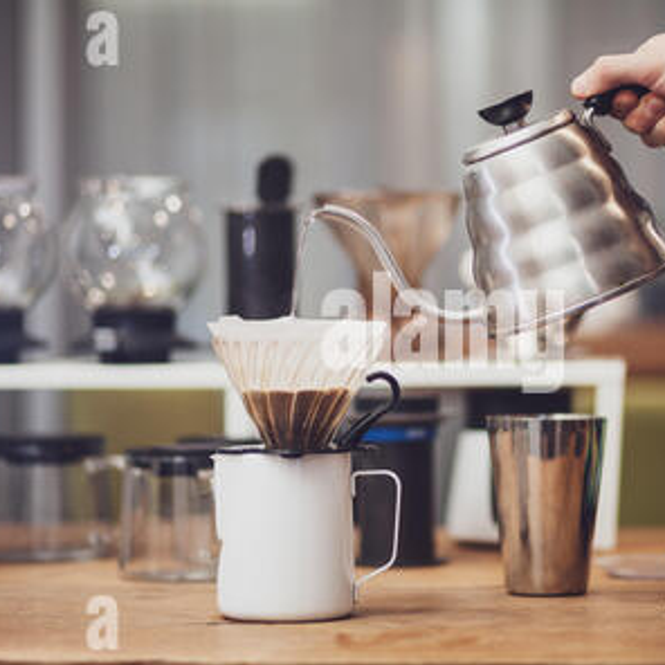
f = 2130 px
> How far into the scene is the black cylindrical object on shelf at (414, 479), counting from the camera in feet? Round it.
It's roughly 6 ft from the lens.
